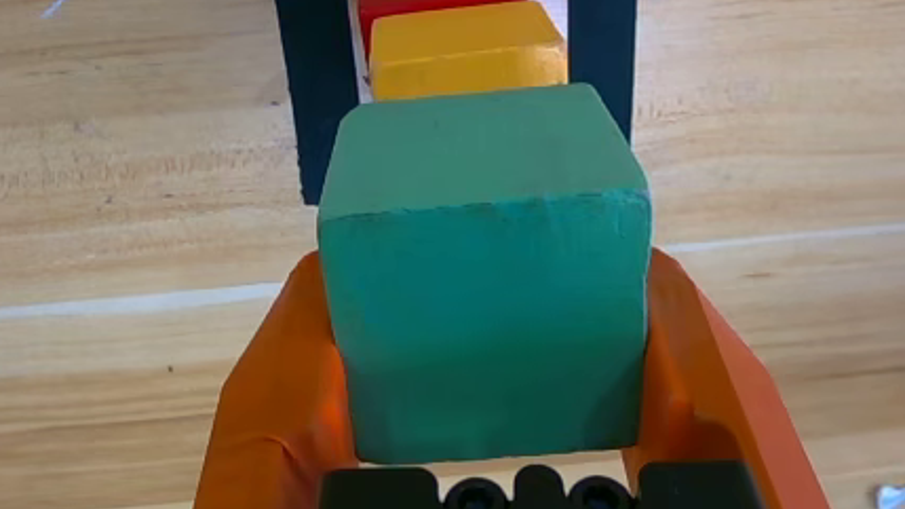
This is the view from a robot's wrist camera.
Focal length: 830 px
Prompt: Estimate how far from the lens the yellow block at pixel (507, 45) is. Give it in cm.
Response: 15.9 cm

